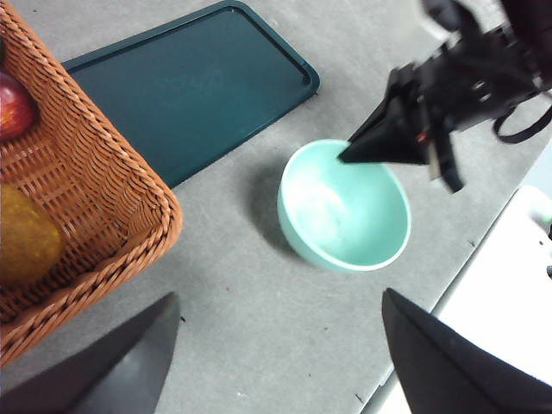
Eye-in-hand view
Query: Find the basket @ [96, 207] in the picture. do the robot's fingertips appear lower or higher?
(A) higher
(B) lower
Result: (B)
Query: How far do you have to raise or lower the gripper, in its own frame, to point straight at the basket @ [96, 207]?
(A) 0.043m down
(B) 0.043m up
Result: (A)
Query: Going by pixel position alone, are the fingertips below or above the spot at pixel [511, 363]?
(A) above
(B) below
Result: (A)
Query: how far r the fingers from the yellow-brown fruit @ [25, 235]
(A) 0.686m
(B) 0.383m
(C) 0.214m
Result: (C)
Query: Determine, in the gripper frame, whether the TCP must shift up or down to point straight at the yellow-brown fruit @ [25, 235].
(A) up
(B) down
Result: (B)
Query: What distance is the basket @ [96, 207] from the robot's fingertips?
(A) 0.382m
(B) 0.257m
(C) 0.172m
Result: (B)
